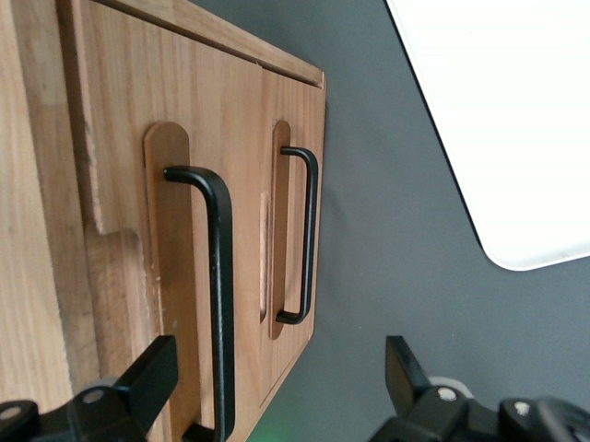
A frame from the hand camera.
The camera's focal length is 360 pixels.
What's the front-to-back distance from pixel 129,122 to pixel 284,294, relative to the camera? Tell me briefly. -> 20.7cm more distance.
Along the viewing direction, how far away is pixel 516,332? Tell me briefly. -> About 40.1cm from the camera.
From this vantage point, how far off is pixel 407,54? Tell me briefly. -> About 37.4cm.
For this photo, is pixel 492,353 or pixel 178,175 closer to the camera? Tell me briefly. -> Pixel 178,175, by the look of it.
